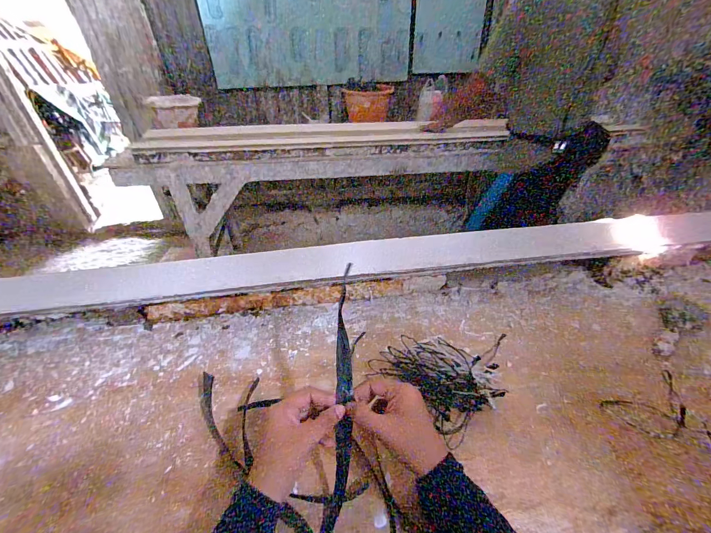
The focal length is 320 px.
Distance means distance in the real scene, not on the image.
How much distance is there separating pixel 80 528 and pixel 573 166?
3.732ft

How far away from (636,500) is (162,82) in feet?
8.766

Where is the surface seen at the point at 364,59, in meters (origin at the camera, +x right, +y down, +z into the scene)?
(0.063, -1.427, 2.213)

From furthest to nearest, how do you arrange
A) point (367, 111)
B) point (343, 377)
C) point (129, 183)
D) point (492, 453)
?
point (367, 111) → point (129, 183) → point (492, 453) → point (343, 377)

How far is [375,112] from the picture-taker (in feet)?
6.118

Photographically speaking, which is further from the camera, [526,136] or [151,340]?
[526,136]

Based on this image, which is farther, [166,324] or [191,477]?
[166,324]

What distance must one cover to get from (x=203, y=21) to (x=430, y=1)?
1.416m

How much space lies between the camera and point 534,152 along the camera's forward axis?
3.353ft

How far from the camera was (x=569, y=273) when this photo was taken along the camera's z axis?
2.232 ft

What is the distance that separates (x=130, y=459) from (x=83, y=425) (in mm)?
98

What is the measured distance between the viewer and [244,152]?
1418 mm

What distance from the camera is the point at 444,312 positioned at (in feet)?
1.976

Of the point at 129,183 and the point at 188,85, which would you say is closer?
the point at 129,183

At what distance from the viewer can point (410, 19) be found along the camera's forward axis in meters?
2.038

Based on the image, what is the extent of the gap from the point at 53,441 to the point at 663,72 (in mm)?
1160

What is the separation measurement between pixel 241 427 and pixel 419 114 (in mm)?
1876

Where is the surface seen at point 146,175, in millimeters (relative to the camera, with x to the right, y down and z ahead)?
(-886, -388, 1361)

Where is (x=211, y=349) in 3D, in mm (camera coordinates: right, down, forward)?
(-244, 140, 541)

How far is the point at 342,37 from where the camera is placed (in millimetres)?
2146

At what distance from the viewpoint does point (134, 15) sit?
5.734 feet

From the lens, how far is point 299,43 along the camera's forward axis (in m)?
2.156

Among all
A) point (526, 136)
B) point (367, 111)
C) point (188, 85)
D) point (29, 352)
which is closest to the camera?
point (29, 352)
